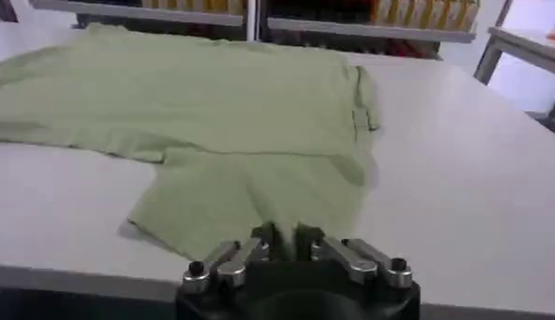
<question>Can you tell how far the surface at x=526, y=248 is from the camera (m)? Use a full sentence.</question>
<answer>The range from the camera to the surface at x=526, y=248 is 0.251 m.</answer>
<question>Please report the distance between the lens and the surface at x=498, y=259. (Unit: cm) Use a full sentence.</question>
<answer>From the lens, the surface at x=498, y=259 is about 23.8 cm away.</answer>
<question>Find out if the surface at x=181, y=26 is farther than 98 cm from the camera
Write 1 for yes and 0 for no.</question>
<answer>1</answer>
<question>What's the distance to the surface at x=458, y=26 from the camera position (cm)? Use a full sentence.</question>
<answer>The distance from the camera to the surface at x=458, y=26 is 127.6 cm.</answer>
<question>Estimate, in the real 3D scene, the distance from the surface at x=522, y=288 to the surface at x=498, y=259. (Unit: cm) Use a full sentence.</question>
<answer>The real-world distance between the surface at x=522, y=288 and the surface at x=498, y=259 is approximately 2.5 cm.</answer>
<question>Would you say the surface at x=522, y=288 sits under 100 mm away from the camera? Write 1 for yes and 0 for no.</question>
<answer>0</answer>
